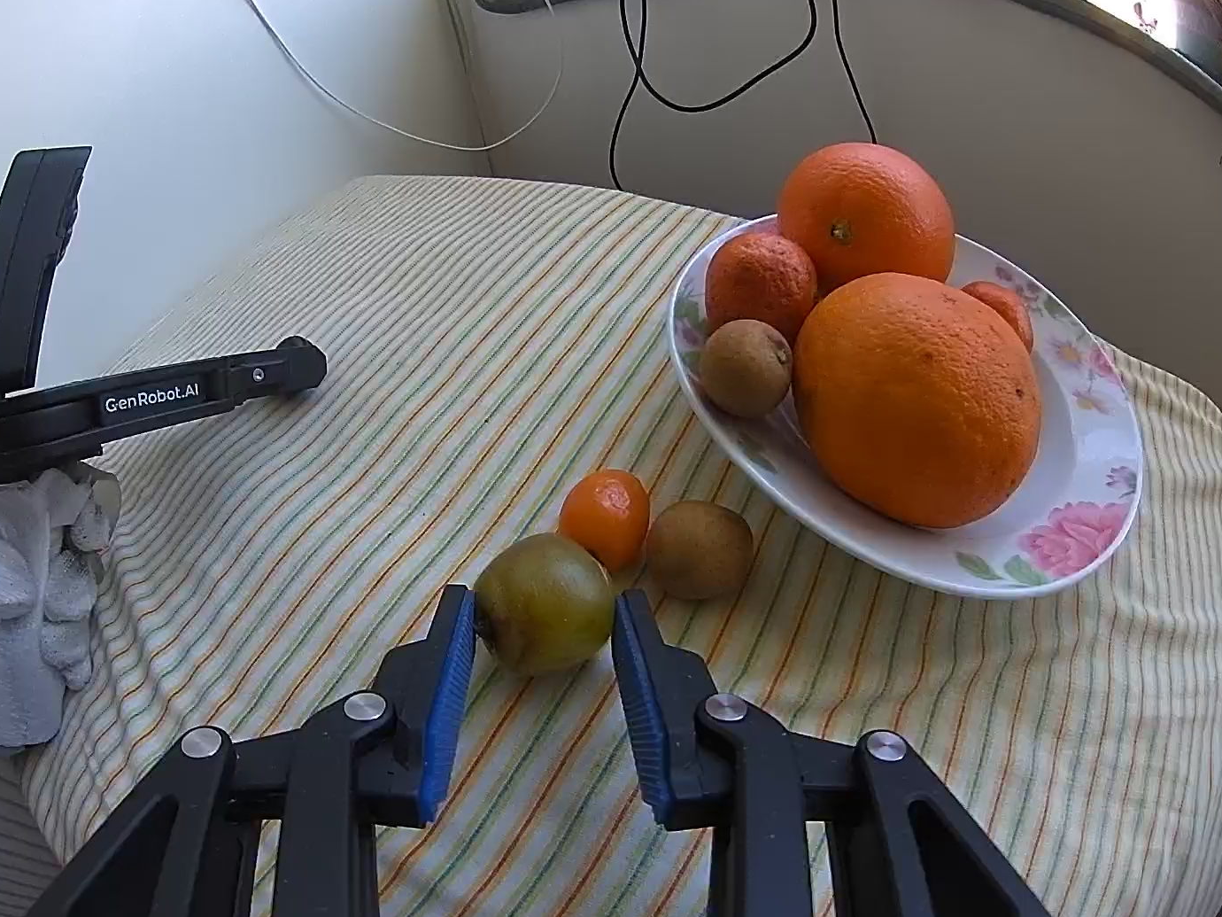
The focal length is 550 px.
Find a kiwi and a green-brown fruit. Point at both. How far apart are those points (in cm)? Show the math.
Kiwi: at (699, 543), depth ≈ 12.4 cm
Green-brown fruit: at (545, 595), depth ≈ 11.5 cm
Difference across the image ≈ 3.7 cm
Depth difference = 12.4 − 11.5 = 0.9 cm
Total distance = √(difference across the image² + depth difference²) = √(3.7² + 0.9²) = 3.8 cm
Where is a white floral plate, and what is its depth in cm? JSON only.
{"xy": [988, 551], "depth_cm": 10.0}
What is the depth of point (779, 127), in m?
0.35
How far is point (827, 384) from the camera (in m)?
0.11
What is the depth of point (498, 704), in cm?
12.5
